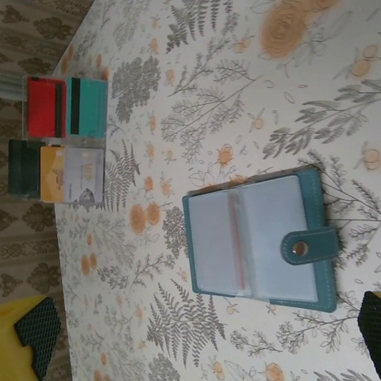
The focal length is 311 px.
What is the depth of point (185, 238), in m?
0.35
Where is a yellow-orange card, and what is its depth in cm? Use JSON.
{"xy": [52, 172], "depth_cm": 48.1}
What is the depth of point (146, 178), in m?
0.41
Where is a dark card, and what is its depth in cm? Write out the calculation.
Location: (25, 168)
Opposite edges: (22, 196), (26, 140)
Size in pixels = √((26 − 22)² + (196 − 140)²) = 56 px
True size ≈ 8.9 cm
Depth = focal length × true size / size in pixels = 311 × 8.9 / 56 = 49.4 cm
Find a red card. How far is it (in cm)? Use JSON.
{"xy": [43, 107], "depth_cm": 48.6}
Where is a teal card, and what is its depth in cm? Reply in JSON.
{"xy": [91, 105], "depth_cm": 47.9}
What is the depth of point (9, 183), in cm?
49.1
